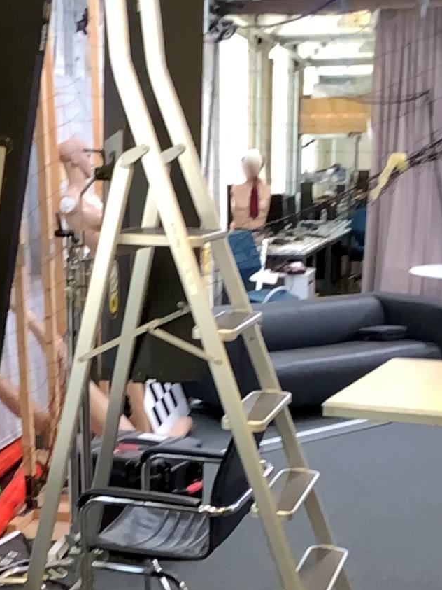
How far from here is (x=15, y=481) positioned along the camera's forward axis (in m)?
4.60

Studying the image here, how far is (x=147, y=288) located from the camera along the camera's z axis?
3.35m

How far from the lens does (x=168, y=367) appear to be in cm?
349

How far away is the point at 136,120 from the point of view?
3.05m

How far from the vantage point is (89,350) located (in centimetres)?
304

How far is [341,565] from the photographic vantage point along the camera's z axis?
10.1 feet

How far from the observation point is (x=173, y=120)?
304 cm
